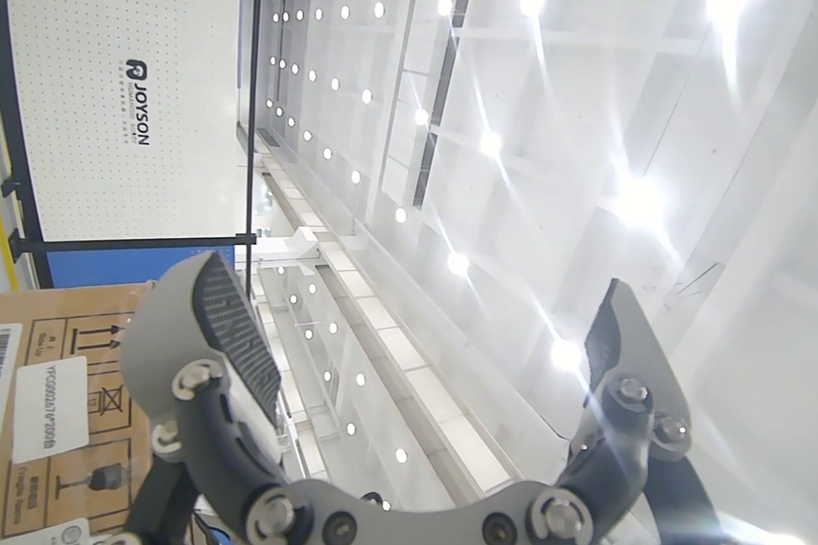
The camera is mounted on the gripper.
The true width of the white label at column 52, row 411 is 3.1 cm.
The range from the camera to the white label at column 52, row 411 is 16.9 cm.
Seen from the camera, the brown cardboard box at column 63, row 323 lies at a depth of 19.7 cm.
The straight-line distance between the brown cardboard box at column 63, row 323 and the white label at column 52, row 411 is 5.1 cm.
